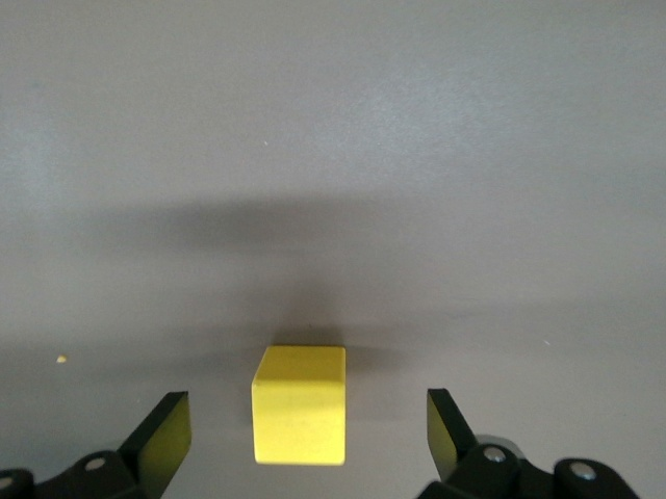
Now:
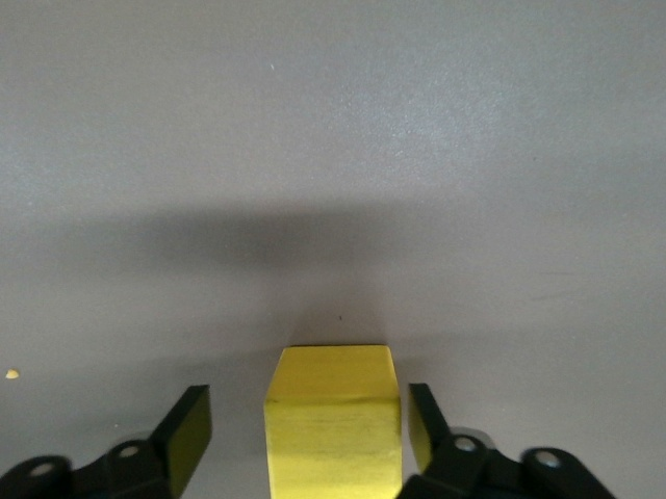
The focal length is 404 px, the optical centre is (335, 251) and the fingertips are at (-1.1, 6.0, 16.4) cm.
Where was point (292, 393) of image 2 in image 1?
[273, 380]
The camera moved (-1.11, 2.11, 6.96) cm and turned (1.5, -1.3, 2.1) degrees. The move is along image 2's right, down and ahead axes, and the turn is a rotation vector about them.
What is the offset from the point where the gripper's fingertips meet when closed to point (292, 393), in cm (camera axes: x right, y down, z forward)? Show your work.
Same point in image 1: (273, 380)
Lens distortion: small
With the camera's turn undone = (273, 380) rotated by (-1.5, 1.3, -2.1) degrees = (287, 393)
Parallax in x = 287 − 292 = -5 px, too small to triangulate
Depth ≈ 14.4 cm
Right of the camera = (x − centre x) × depth ÷ focal length = (292 − 335) × 14.4 ÷ 404 = -1.5 cm
Down from the camera = (y − centre y) × depth ÷ focal length = (393 − 251) × 14.4 ÷ 404 = 5.1 cm
Offset = (right, down, depth) − fingertips = (-1.5, 5.1, 14.4) − (-1.1, 6.0, 16.4) = (-0.4, -0.9, -2.0) cm
Would closing now pinch that exact spot? maybe
